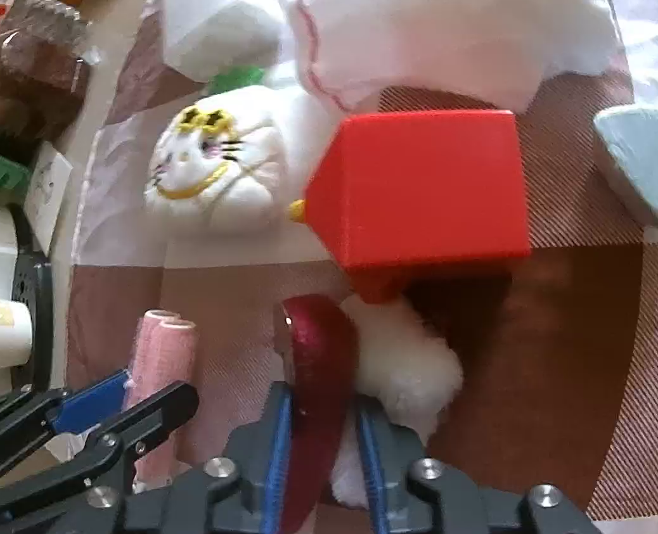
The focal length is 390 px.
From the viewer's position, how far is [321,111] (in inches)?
6.44

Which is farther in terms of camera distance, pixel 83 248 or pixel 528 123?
pixel 83 248

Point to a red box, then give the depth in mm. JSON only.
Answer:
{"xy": [425, 188], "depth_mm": 90}

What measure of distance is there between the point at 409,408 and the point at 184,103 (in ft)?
0.660

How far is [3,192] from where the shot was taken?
0.950 feet

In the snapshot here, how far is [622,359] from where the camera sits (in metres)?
0.103

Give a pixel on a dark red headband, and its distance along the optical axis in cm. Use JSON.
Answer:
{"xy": [321, 359], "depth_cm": 10.8}

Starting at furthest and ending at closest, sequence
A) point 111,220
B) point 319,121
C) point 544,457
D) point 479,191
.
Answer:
1. point 111,220
2. point 319,121
3. point 544,457
4. point 479,191

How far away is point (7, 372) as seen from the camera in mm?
261

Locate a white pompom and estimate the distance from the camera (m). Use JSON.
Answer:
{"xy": [412, 365], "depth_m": 0.106}

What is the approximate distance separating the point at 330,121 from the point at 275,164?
3.5 centimetres

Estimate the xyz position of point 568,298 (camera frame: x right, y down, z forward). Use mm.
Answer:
(82, 10, 115)

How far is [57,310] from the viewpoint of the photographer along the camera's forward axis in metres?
0.251

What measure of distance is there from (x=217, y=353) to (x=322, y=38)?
0.143 metres

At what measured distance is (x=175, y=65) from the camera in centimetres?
17.4

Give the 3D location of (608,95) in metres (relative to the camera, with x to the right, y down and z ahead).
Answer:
(0.108, -0.069, 0.112)

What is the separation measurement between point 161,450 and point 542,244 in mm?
190

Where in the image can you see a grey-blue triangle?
[653,163]

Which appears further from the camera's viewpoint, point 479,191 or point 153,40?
point 153,40

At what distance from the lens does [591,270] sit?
0.112 metres

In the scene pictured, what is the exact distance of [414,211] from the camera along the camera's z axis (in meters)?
0.090
